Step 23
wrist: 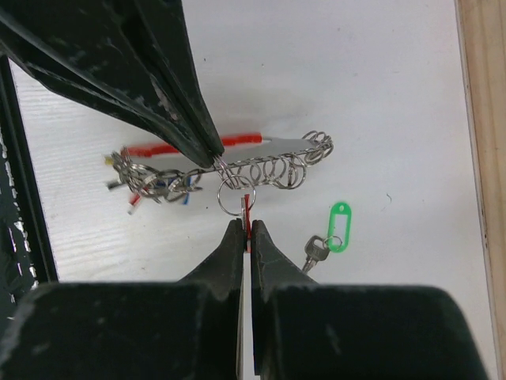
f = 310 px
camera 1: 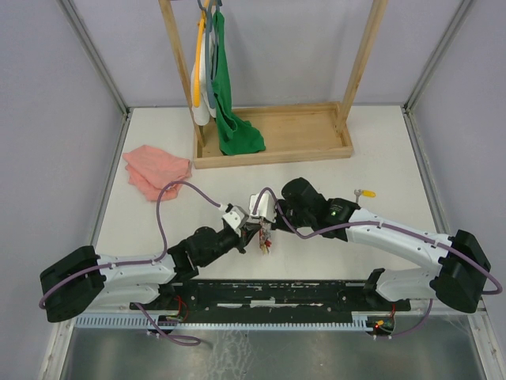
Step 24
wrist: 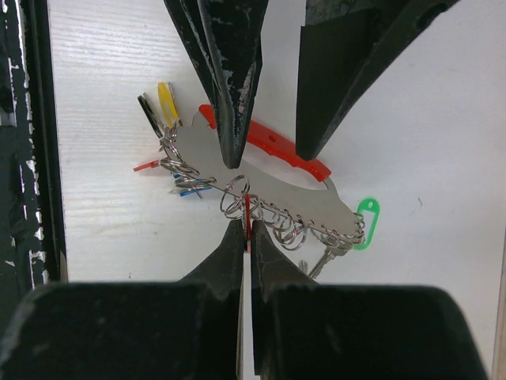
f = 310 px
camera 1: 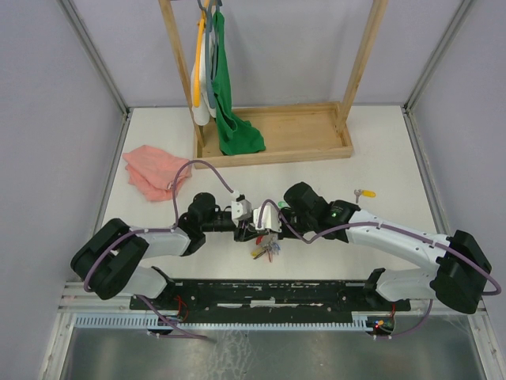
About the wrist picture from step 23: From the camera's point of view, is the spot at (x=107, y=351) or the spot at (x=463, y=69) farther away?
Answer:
The spot at (x=463, y=69)
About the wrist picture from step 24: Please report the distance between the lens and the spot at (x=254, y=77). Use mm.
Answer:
98 millimetres
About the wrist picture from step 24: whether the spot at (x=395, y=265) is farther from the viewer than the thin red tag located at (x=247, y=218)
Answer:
Yes
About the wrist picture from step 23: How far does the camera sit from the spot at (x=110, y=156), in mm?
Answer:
242 millimetres
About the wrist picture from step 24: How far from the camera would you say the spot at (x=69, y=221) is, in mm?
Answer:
223 millimetres
